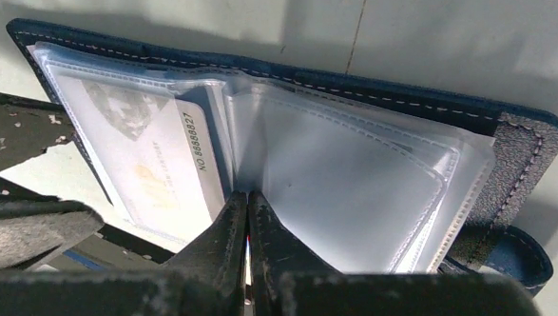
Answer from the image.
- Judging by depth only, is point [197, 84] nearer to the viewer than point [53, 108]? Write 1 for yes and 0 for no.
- 1
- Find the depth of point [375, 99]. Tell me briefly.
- Roughly 9.7 cm from the viewpoint.
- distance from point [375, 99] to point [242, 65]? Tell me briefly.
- Somewhere around 3.4 cm.
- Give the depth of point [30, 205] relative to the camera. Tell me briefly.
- About 10.7 cm from the camera.
